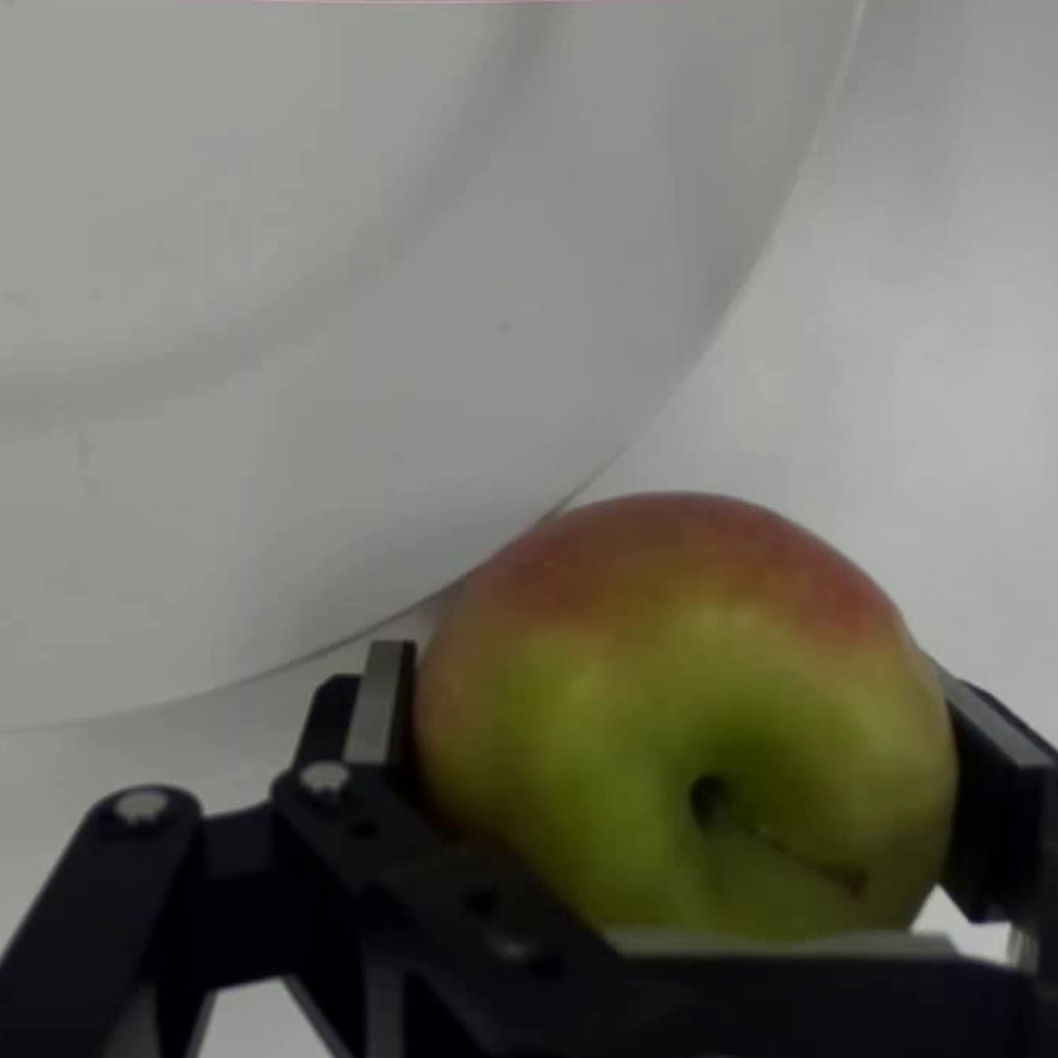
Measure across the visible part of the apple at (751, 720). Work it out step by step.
Actual span: about 6.2 cm
Opposite edges: (418, 692), (951, 737)
Apparent span = sqrt((951 - 418)^2 + (737 - 692)^2) = 535 px
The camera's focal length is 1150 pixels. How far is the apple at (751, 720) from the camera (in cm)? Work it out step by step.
Distance from the camera = focal length * actual span / apparent span = 1150 * 6.2 / 535 = 13.3 cm
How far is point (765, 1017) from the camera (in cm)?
9.2
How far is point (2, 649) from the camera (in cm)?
17.7
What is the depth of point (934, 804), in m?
0.129
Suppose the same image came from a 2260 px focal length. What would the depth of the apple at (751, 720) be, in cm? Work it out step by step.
Distance from the camera = focal length * actual span / apparent span = 2260 * 6.2 / 535 = 26.2 cm
